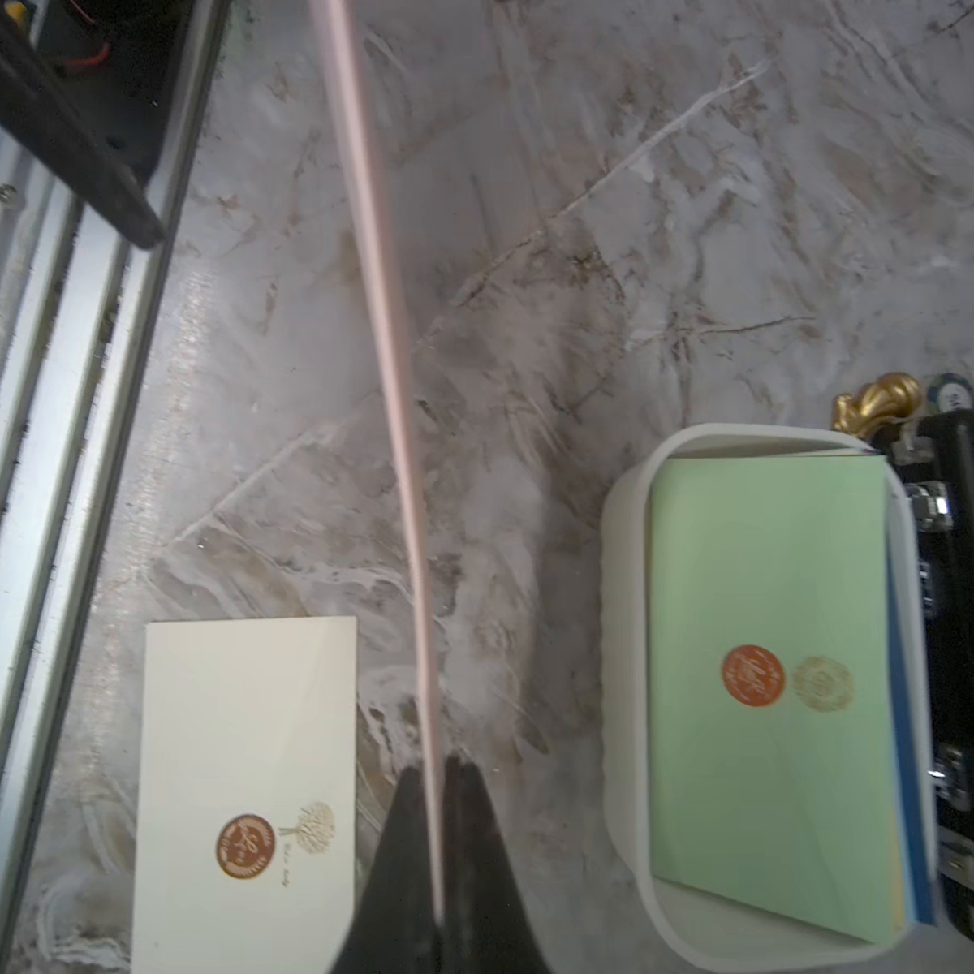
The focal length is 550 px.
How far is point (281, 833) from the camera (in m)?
0.287
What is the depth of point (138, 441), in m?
0.298
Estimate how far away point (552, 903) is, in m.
0.307
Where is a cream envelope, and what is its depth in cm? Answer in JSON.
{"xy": [244, 864], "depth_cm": 28.2}
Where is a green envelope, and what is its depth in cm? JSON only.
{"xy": [769, 752], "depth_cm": 28.5}
